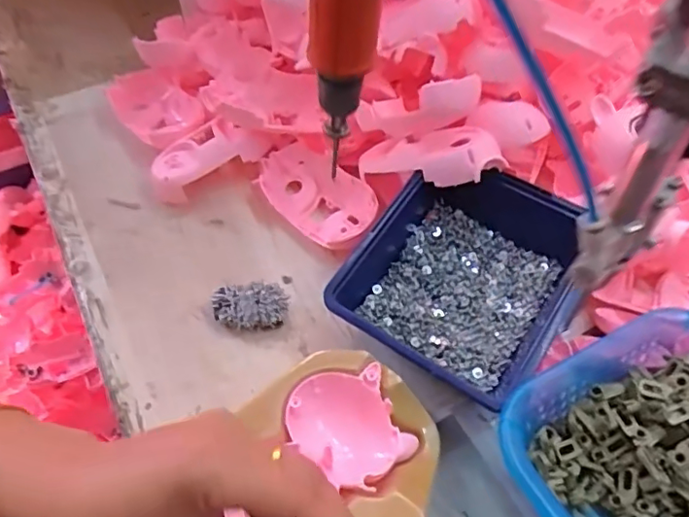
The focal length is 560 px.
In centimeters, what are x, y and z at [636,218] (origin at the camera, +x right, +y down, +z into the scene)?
(9.9, -1.4, 19.0)

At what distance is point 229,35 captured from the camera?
0.548 meters

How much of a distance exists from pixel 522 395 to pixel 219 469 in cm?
19.4

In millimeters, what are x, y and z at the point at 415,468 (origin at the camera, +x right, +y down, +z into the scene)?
(43, 127, 337)

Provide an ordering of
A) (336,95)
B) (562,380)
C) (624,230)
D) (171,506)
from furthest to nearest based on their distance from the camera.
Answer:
(562,380)
(336,95)
(171,506)
(624,230)

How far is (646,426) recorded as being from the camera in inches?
13.85

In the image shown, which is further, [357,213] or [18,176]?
[18,176]

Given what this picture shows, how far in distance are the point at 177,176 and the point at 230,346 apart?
157 millimetres

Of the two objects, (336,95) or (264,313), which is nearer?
(336,95)

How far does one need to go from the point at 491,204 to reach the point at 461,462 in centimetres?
20.1

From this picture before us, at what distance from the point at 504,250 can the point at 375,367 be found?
15.6 cm

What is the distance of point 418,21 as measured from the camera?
0.439m

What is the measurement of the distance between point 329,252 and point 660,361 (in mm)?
255

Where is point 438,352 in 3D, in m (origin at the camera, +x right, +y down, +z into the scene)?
(0.067, 0.067, 0.399)

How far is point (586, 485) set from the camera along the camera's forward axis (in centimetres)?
34.9

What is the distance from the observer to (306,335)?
0.420 meters

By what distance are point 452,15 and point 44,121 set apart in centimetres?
40.4

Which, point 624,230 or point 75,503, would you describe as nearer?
point 624,230

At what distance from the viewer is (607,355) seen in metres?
0.358

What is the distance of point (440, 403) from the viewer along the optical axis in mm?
396

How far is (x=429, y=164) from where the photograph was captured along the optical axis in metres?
0.425

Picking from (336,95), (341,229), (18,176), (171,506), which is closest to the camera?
(171,506)

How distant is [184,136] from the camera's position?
49.3 cm
